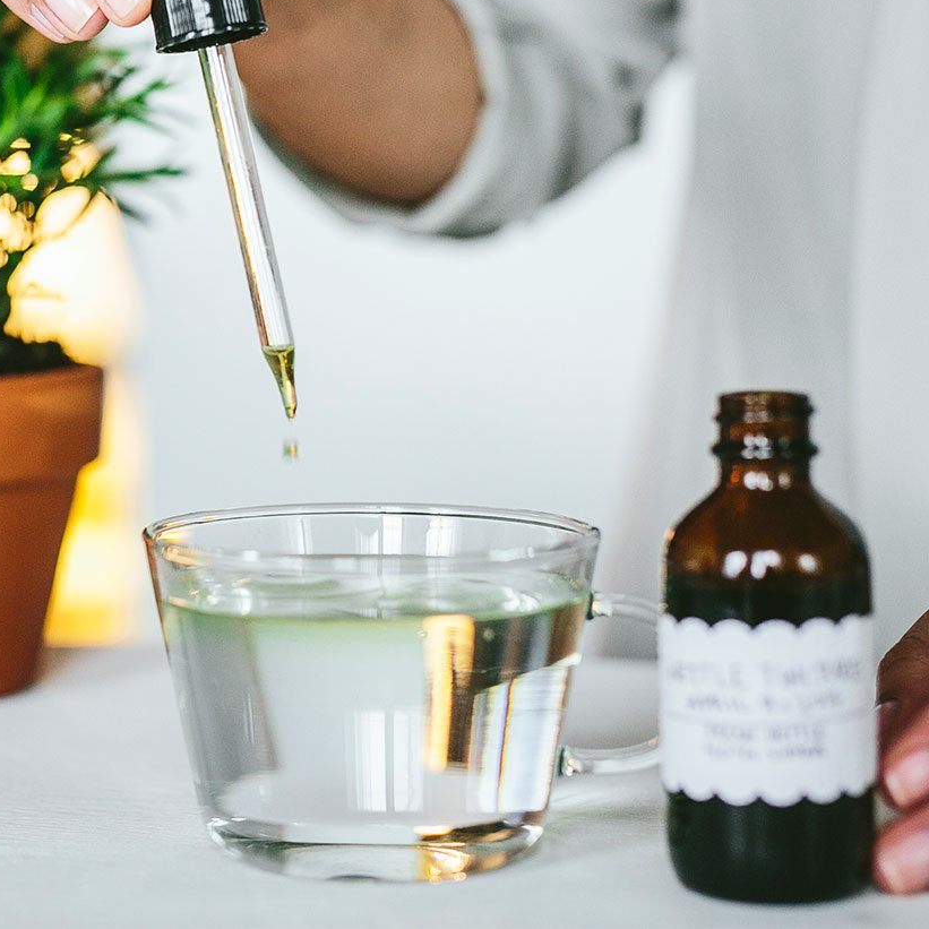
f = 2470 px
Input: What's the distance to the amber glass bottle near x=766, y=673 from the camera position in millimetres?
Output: It's 458 millimetres away.
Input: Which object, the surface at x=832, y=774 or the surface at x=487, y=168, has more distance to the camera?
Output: The surface at x=487, y=168 is further.
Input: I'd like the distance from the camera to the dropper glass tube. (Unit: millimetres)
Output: Approximately 513 millimetres.
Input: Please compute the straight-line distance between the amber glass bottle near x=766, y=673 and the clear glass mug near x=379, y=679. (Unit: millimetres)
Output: About 75 millimetres, straight-line.
